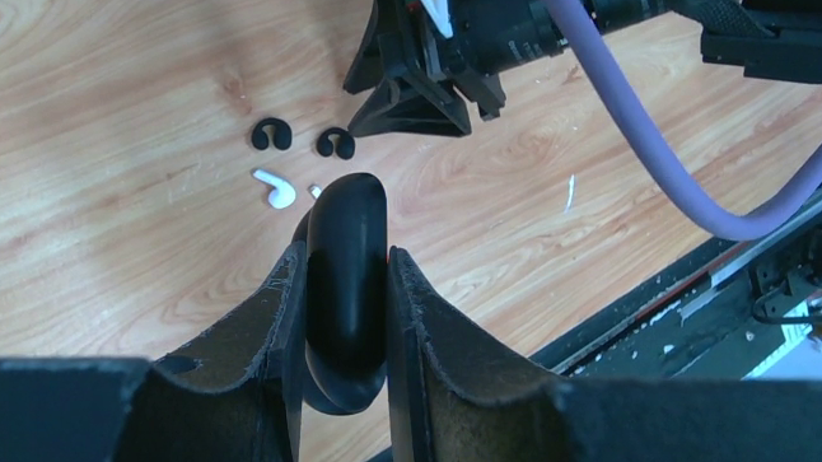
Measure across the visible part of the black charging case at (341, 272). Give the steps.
Physical span ≈ 6.3 cm
Opposite edges: (341, 177), (341, 414)
Apparent span = 414 - 177 = 237 px
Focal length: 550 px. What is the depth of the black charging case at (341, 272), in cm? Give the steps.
Distance from the camera = focal length · physical span / apparent span = 550 · 6.3 / 237 = 14.6 cm
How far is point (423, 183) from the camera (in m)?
0.42
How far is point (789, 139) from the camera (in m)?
0.57
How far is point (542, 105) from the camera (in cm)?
45.5
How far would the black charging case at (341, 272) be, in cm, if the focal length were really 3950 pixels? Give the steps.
Distance from the camera = focal length · physical span / apparent span = 3950 · 6.3 / 237 = 105.0 cm
